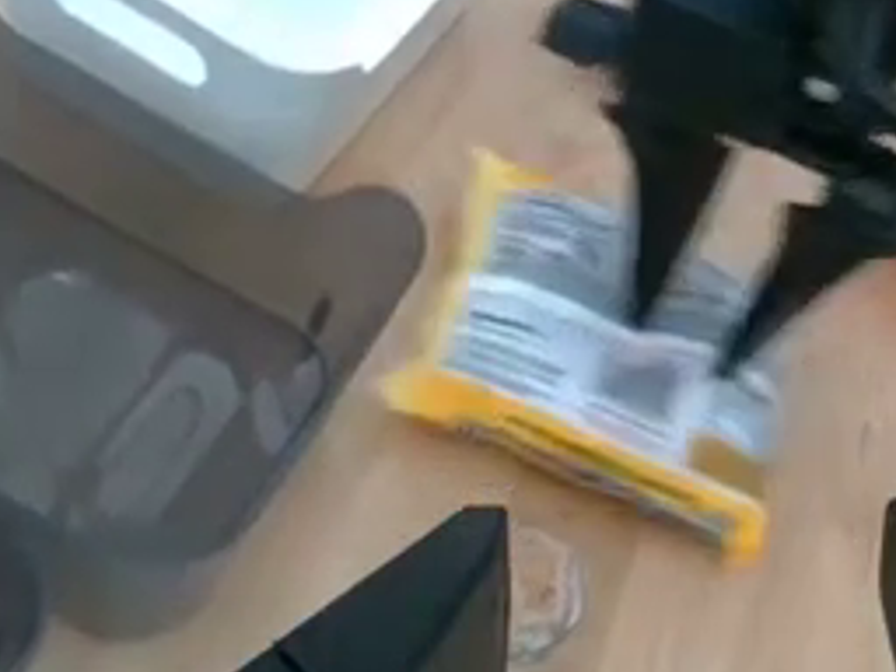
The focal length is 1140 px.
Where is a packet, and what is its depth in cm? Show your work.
Position in the image: (593, 393)
Edges: (449, 283), (776, 427)
Apparent size = sqrt((776 - 449)^2 + (427 - 283)^2) = 357 px
Actual size: about 12.7 cm
Depth = focal length * actual size / apparent size = 1140 * 12.7 / 357 = 40.6 cm
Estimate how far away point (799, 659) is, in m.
0.401
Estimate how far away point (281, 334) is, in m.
0.390
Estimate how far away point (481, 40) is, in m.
0.510
